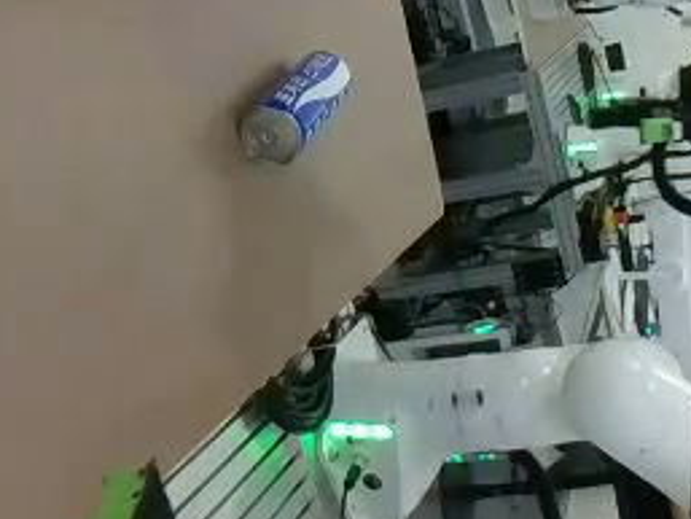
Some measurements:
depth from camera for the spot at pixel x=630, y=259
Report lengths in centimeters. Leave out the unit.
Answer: 297.1
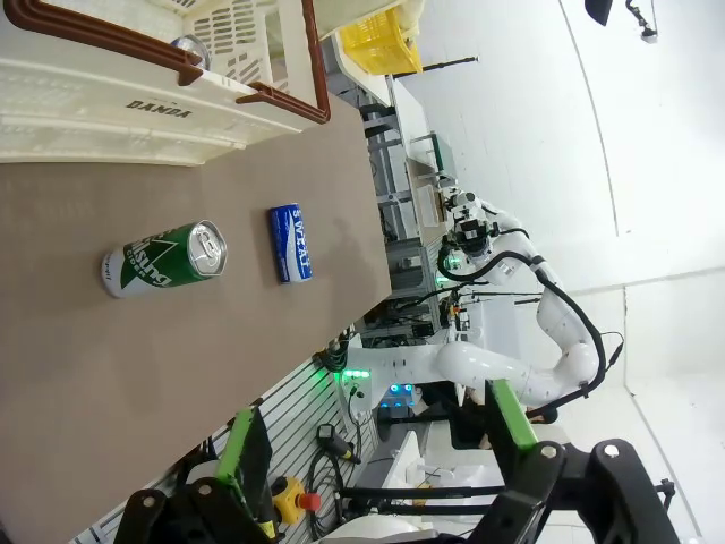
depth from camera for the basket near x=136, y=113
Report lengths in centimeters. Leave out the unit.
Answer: 28.0
